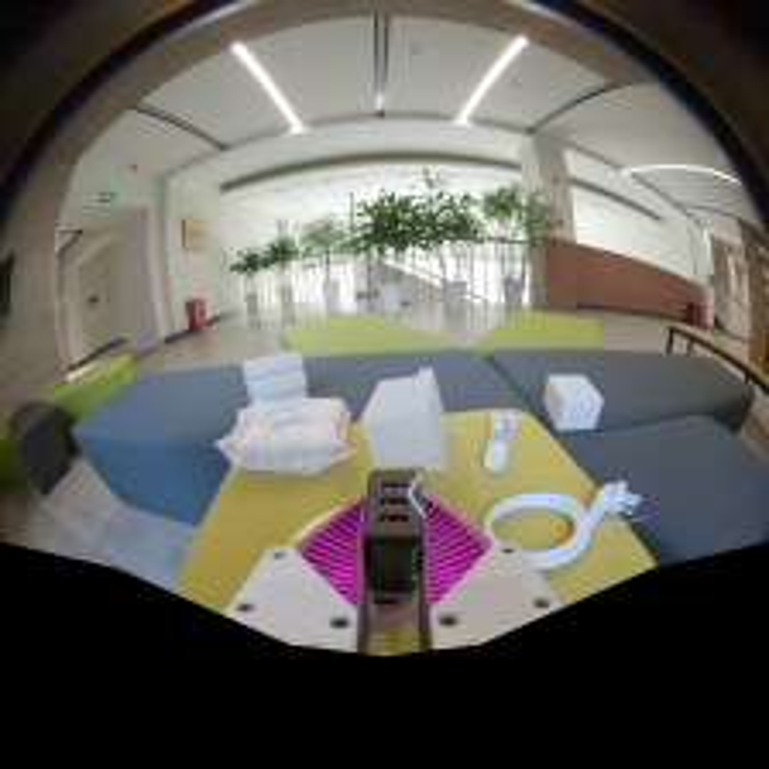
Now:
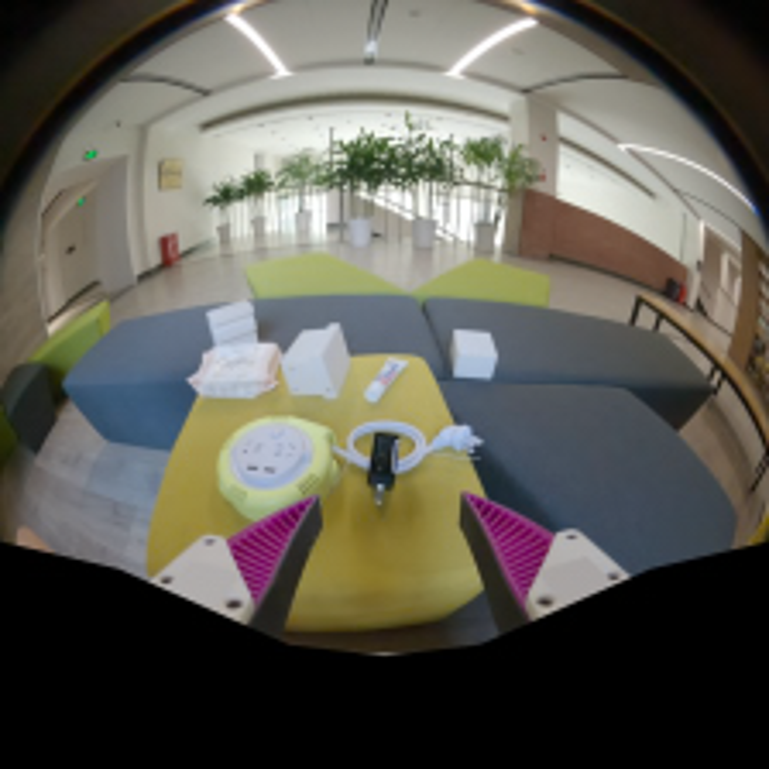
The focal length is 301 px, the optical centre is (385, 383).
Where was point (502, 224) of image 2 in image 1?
[529, 279]
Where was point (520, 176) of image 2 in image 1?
[540, 224]
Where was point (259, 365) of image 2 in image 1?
[322, 427]
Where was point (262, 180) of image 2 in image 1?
[286, 248]
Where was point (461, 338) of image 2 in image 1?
[559, 384]
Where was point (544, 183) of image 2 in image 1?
[562, 229]
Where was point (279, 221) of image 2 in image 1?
[307, 291]
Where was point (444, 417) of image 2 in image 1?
[581, 477]
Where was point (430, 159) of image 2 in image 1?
[453, 217]
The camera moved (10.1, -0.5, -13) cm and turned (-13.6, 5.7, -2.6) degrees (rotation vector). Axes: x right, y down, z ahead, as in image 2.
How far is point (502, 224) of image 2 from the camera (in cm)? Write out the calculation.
Match in image 1: (529, 279)
Lens distortion: too large to triangulate
Depth: about 411.8 cm
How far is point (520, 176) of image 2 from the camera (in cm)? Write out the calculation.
Match in image 1: (540, 224)
Lens distortion: too large to triangulate
Depth: about 315.3 cm
